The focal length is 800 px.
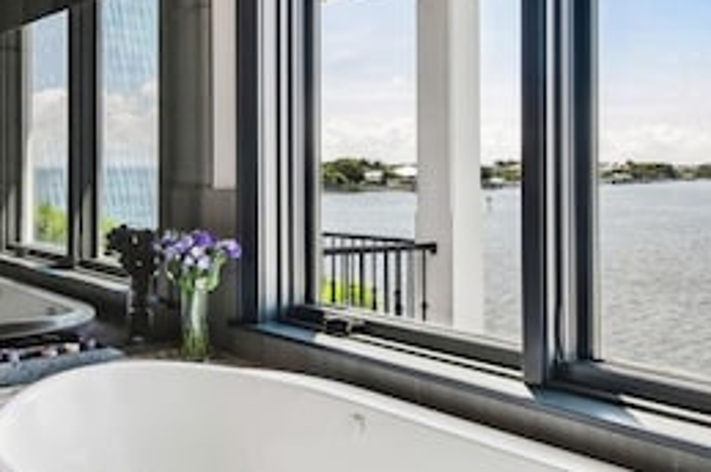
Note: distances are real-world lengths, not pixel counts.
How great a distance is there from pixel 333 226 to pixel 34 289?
1.14 metres

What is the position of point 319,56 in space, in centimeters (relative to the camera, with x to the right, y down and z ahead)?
(-13, -61, 271)

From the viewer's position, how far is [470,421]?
199 cm

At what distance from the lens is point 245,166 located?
104 inches

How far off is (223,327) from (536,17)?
4.64 feet

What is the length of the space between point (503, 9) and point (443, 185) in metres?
1.50

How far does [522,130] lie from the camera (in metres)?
1.97

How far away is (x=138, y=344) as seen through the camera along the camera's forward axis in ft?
8.83

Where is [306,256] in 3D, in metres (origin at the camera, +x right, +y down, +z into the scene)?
(-0.18, 0.06, 2.72)

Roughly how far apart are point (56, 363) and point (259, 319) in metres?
0.69

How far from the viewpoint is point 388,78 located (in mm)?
3408

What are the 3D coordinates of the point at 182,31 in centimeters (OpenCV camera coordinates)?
(-63, -74, 276)

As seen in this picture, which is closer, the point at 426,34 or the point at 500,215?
the point at 500,215

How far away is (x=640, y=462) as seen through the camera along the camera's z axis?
5.53ft

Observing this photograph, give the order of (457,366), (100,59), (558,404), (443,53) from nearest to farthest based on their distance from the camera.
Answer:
1. (558,404)
2. (457,366)
3. (100,59)
4. (443,53)

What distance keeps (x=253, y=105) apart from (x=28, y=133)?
2.47 ft

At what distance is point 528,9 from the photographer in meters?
1.92

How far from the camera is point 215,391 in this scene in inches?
87.3

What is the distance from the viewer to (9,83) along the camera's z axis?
2.37m

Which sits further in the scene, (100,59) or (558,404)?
(100,59)

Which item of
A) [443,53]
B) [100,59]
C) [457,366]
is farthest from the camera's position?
[443,53]

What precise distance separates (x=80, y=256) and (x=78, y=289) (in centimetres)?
12
